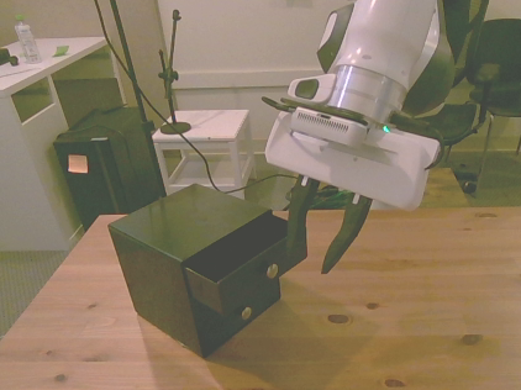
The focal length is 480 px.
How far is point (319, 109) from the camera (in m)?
0.550
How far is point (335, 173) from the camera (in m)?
0.544
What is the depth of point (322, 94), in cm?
53.6
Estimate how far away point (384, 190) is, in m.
0.515
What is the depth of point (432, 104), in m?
0.625
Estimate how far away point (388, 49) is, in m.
0.507
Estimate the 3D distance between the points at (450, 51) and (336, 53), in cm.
15.9
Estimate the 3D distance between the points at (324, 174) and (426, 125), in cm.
12.4
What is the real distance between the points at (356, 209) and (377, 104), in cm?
11.4
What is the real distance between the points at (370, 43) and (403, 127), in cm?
9.3
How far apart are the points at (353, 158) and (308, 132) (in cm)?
7.1
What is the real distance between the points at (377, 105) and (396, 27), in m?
0.080
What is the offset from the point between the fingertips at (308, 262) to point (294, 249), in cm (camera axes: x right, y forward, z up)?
-1.7, 1.4, 1.5
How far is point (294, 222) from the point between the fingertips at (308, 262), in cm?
5.0
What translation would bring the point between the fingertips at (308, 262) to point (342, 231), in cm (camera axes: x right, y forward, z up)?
3.9, -3.2, 3.6
